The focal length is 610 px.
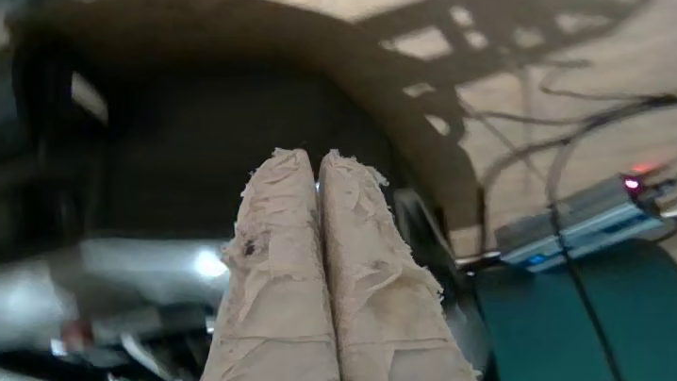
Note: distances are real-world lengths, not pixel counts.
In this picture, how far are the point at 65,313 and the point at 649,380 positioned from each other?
80.3 cm

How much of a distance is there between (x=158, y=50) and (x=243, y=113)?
13.3 cm

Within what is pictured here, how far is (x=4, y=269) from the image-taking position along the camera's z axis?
0.381 meters

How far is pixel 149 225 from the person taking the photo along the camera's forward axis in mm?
381

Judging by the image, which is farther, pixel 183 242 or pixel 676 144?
pixel 676 144

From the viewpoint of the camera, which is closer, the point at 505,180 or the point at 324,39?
the point at 324,39

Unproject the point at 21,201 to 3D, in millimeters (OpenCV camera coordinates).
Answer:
(-218, 7, 389)

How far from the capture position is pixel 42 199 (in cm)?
38.6

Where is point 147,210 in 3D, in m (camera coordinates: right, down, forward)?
(-0.127, 0.013, 0.387)

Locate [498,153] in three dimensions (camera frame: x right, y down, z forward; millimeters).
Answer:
(198, -47, 801)

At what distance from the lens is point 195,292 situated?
441 millimetres

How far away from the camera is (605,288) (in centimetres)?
98.1

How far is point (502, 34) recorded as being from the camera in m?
0.629

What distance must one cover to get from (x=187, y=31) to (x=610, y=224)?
2.204 ft

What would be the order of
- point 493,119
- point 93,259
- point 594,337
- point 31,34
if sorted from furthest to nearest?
1. point 594,337
2. point 493,119
3. point 31,34
4. point 93,259

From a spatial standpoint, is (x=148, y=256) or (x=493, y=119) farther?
(x=493, y=119)

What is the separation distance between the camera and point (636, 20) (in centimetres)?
63.4

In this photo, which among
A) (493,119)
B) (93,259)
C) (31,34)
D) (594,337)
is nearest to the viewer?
(93,259)

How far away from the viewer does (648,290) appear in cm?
96.5

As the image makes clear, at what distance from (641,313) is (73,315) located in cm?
82.5

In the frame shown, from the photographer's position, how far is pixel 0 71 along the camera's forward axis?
1.496ft

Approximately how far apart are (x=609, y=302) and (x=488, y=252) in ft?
0.632

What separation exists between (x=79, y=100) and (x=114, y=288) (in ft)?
0.603
